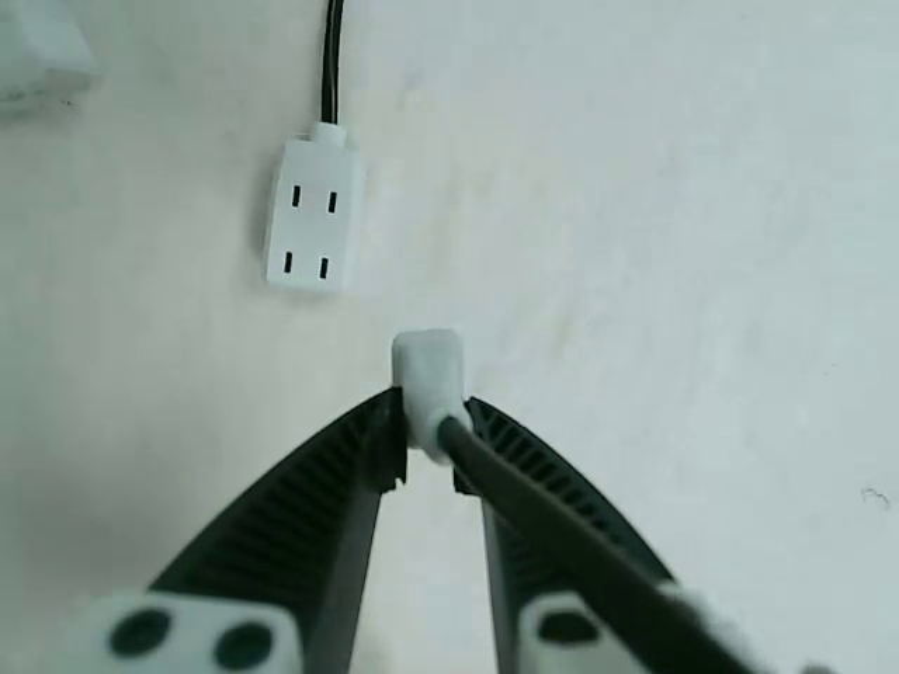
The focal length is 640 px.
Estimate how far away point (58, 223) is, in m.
0.230
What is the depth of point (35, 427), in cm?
24.2
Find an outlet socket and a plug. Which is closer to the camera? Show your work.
Outlet socket: pixel (305, 215), depth ≈ 22.7 cm
Plug: pixel (426, 368), depth ≈ 13.6 cm
Comparison: 13.6 < 22.7
Closer: plug
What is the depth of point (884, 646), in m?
0.270
